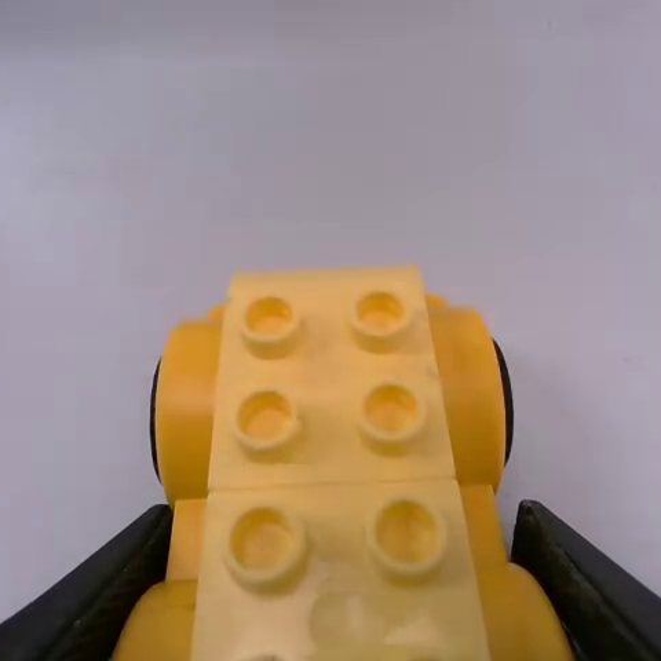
(1) Distance between end-effector fingertips and the car at (338, 415)?
1. 1.0 cm 2. 1.8 cm 3. 3.3 cm 4. 6.0 cm
Solution: 3. 3.3 cm
